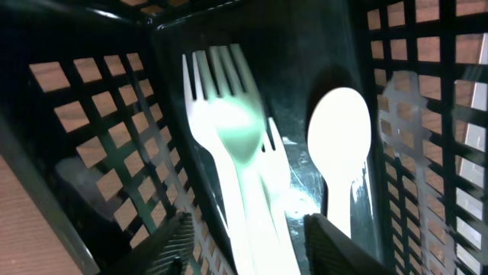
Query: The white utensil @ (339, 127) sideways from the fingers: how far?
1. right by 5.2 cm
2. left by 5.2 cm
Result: 1
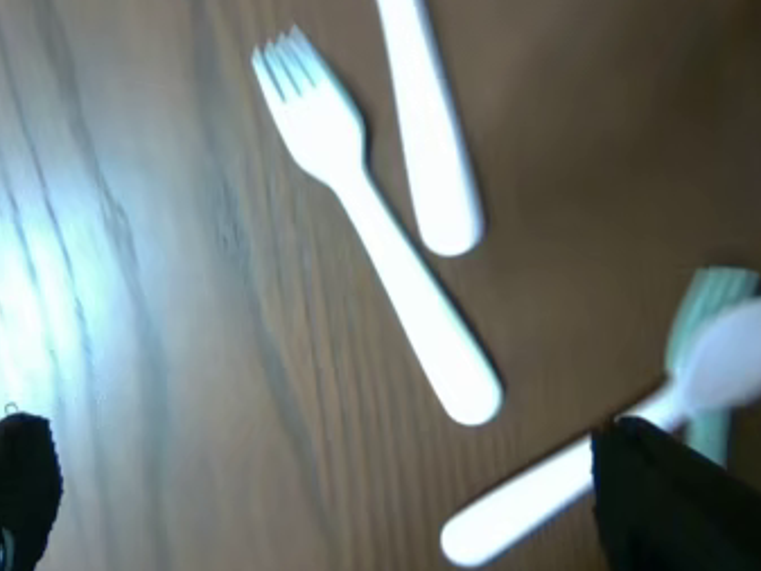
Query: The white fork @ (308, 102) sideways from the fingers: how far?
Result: Left by 0.3 cm
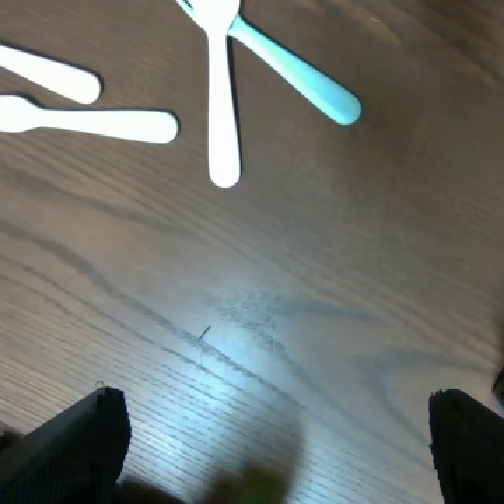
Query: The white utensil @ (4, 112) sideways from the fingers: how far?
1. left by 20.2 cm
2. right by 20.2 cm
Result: 1
